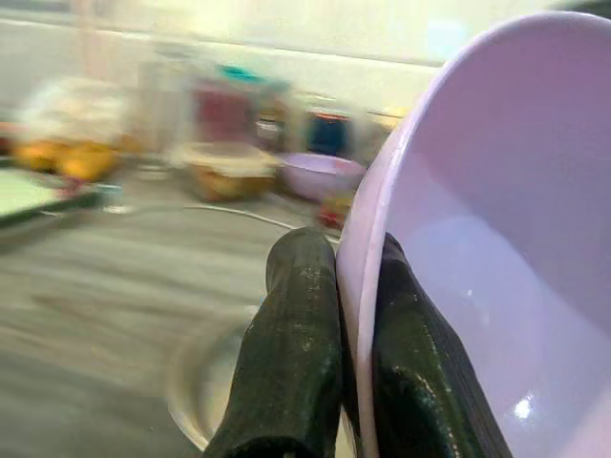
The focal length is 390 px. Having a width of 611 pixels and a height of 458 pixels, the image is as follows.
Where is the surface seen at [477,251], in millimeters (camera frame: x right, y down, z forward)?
(59, 10, 130)

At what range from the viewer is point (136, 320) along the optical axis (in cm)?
27.8

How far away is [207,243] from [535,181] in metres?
0.327

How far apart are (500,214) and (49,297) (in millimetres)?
314

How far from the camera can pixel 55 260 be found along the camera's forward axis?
13.41 inches

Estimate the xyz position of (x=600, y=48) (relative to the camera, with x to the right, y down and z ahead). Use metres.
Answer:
(0.069, -0.040, 0.089)

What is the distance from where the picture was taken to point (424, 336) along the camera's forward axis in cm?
5.9

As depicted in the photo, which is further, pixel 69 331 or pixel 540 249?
pixel 69 331

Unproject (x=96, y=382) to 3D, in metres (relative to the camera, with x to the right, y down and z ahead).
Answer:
(-0.122, 0.094, 0.225)

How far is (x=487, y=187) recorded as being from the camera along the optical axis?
0.126 meters

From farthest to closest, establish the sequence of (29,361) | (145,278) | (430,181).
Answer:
(145,278) → (29,361) → (430,181)

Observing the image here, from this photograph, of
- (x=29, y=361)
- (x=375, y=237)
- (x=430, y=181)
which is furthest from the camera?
(x=29, y=361)

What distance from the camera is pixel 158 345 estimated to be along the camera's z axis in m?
0.254

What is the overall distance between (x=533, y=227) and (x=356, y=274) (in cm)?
10.0

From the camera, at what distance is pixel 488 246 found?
132 millimetres

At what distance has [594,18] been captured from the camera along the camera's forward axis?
8.1 centimetres

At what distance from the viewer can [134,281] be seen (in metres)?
0.323

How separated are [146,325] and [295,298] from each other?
0.244m

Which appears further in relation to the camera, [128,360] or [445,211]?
[128,360]

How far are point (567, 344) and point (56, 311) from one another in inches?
12.18

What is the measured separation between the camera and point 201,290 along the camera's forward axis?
12.55 inches

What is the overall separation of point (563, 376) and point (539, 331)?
18mm

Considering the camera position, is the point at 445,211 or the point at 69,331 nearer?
the point at 445,211
